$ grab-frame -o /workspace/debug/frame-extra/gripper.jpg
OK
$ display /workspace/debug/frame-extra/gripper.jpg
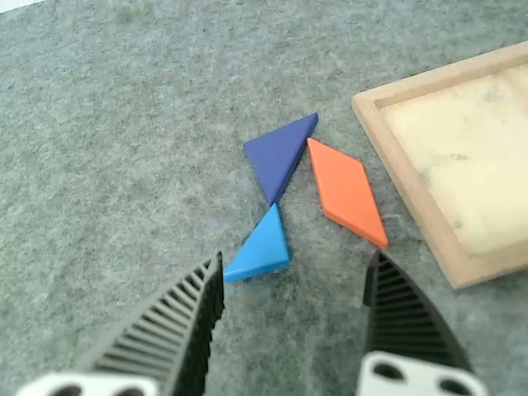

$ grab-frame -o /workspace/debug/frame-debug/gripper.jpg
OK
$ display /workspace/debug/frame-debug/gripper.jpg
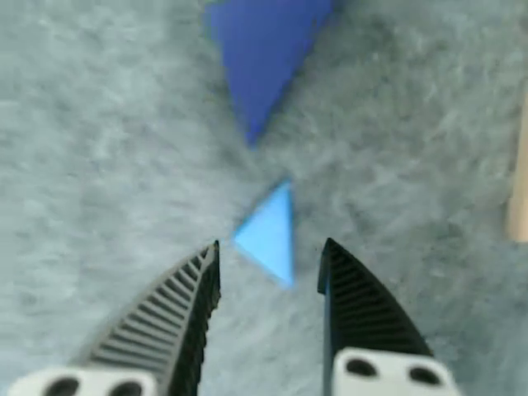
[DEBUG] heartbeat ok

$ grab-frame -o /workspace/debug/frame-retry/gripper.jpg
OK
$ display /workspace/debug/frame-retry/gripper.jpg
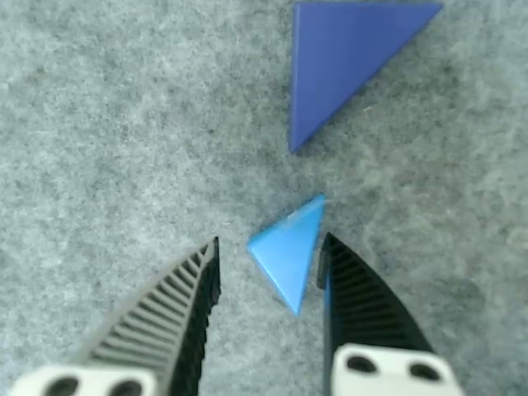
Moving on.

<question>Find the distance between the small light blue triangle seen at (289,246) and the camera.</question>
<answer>13.9 centimetres.</answer>
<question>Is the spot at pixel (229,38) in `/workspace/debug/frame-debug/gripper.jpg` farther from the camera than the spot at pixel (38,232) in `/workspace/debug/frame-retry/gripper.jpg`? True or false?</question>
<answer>False.</answer>
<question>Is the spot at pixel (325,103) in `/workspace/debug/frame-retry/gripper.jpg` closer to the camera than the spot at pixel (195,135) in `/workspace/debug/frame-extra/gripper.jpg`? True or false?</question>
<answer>True.</answer>
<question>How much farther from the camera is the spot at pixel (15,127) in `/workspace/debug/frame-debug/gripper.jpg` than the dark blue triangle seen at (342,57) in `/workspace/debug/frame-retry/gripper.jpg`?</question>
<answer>2.2 centimetres.</answer>
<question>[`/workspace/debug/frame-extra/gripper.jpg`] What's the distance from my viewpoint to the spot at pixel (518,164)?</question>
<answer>18.9 centimetres.</answer>
